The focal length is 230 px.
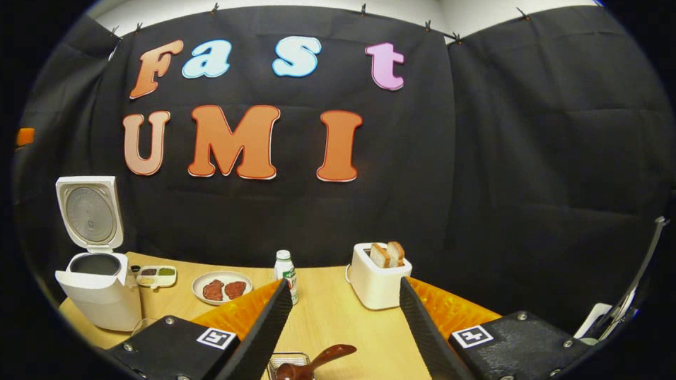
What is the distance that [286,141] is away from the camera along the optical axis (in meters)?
0.823

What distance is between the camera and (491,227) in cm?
75.8

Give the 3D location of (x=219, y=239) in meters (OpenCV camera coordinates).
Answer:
(-0.482, 0.230, 0.812)

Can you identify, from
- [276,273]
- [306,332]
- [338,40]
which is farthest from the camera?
[338,40]

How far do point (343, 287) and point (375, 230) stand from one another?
0.369m

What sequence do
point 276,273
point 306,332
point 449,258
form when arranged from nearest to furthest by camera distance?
point 306,332 → point 276,273 → point 449,258

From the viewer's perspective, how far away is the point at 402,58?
36.26 inches

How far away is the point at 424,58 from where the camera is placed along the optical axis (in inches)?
37.54

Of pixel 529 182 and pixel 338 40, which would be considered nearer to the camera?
pixel 529 182

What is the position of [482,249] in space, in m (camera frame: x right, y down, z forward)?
(0.598, 0.291, 0.774)

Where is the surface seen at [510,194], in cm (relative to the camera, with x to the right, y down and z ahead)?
(67.3, 2.9, 70.0)

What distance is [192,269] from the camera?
692 mm

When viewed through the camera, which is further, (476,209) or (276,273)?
(476,209)

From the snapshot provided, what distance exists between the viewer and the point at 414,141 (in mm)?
965

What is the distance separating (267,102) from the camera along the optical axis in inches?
30.69

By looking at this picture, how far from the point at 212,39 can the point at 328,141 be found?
778mm

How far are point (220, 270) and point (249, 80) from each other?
33.12 inches

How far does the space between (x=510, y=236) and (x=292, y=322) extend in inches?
32.19

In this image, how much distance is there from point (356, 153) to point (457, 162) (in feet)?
1.687

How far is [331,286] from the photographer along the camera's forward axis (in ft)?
2.211

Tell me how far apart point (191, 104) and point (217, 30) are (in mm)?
443

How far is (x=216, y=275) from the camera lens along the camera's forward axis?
65.5 cm

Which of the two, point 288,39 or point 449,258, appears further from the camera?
point 449,258
